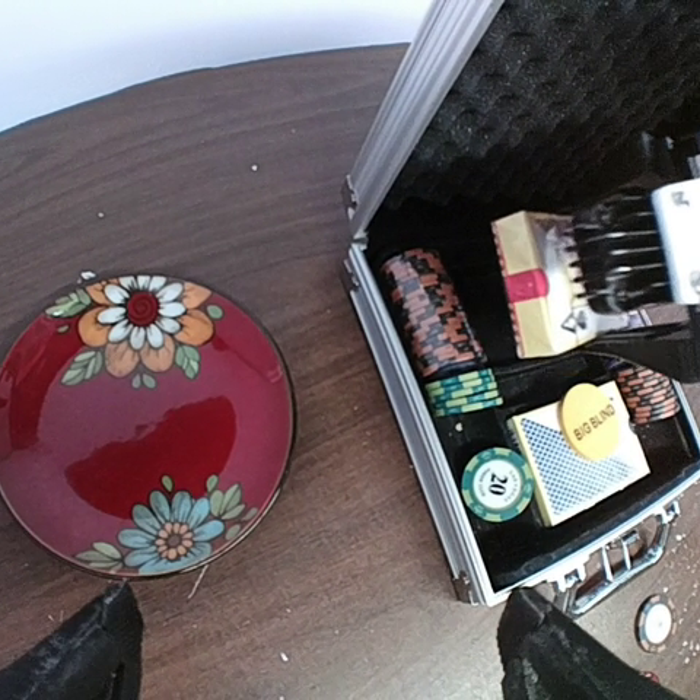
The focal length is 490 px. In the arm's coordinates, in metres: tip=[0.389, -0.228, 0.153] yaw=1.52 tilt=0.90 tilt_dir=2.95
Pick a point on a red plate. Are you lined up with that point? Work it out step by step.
Red plate: at (143, 407)
Where the gripper would land if it went straight down: (272, 604)
Offset right in the image ~ -0.070 m
Offset up in the image ~ 0.093 m
Image right, in the arm's axes = (cos(yaw), sin(yaw)) = (cos(1.52), sin(1.52)) = (0.051, 0.999)
Image up, in the arm's axes = (-sin(yaw), cos(yaw)) = (-0.999, 0.051)
Move = offset right * image right + offset up * image up = -0.070 * (0.051, 0.999) + 0.093 * (-0.999, 0.051) = (-0.096, -0.065) m
Goal = tip + move = (0.389, -0.228) + (-0.096, -0.065) = (0.293, -0.293) m
Distance to move = sqrt((-0.096)**2 + (-0.065)**2) = 0.116 m
Lined up (within 0.02 m)? 0.116 >= 0.02, so no
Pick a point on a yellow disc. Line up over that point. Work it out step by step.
Yellow disc: at (589, 422)
Where the gripper would land if it went straight down: (272, 604)
Offset right in the image ~ 0.178 m
Offset up in the image ~ 0.091 m
Image right, in the arm's axes = (cos(yaw), sin(yaw)) = (cos(1.52), sin(1.52)) = (0.051, 0.999)
Image up, in the arm's axes = (-sin(yaw), cos(yaw)) = (-0.999, 0.051)
Move = offset right * image right + offset up * image up = 0.178 * (0.051, 0.999) + 0.091 * (-0.999, 0.051) = (-0.082, 0.182) m
Goal = tip + move = (0.389, -0.228) + (-0.082, 0.182) = (0.307, -0.046) m
Distance to move = sqrt((-0.082)**2 + 0.182**2) = 0.200 m
Lined up before moving (within 0.02 m)? 0.200 >= 0.02, so no
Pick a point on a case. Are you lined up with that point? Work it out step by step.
Case: at (522, 102)
Where the gripper would land if it went straight down: (272, 604)
Offset right in the image ~ 0.099 m
Offset up in the image ~ 0.210 m
Image right, in the arm's axes = (cos(yaw), sin(yaw)) = (cos(1.52), sin(1.52)) = (0.051, 0.999)
Image up, in the arm's axes = (-sin(yaw), cos(yaw)) = (-0.999, 0.051)
Move = offset right * image right + offset up * image up = 0.099 * (0.051, 0.999) + 0.210 * (-0.999, 0.051) = (-0.205, 0.110) m
Goal = tip + move = (0.389, -0.228) + (-0.205, 0.110) = (0.184, -0.118) m
Distance to move = sqrt((-0.205)**2 + 0.110**2) = 0.233 m
Lined up (within 0.02 m)? 0.233 >= 0.02, so no
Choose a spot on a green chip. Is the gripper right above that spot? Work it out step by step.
Green chip: at (496, 477)
Where the gripper would land if it went straight down: (272, 604)
Offset right in the image ~ 0.115 m
Offset up in the image ~ 0.062 m
Image right, in the arm's axes = (cos(yaw), sin(yaw)) = (cos(1.52), sin(1.52)) = (0.051, 0.999)
Image up, in the arm's axes = (-sin(yaw), cos(yaw)) = (-0.999, 0.051)
Move = offset right * image right + offset up * image up = 0.115 * (0.051, 0.999) + 0.062 * (-0.999, 0.051) = (-0.056, 0.118) m
Goal = tip + move = (0.389, -0.228) + (-0.056, 0.118) = (0.333, -0.110) m
Distance to move = sqrt((-0.056)**2 + 0.118**2) = 0.131 m
Lined up (within 0.02 m)? 0.131 >= 0.02, so no
